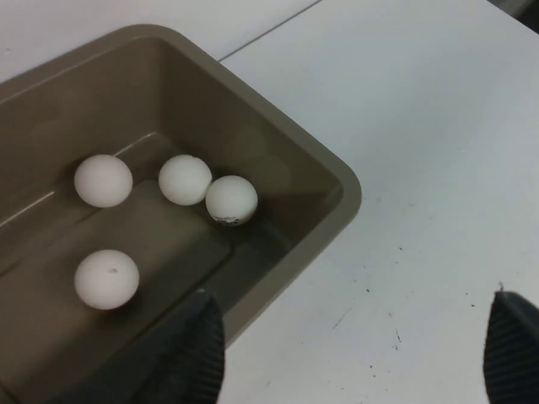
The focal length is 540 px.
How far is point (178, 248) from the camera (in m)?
0.428
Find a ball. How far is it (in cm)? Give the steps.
Position in the image: (108, 270)
Endpoints: (106, 250), (106, 309)
Apparent span = 309 - 250 = 59 px
Actual span ≈ 3.9 cm
Depth = focal length * actual span / apparent span = 540 * 3.9 / 59 = 35.7 cm
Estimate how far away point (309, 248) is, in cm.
35.6
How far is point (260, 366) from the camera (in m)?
0.391
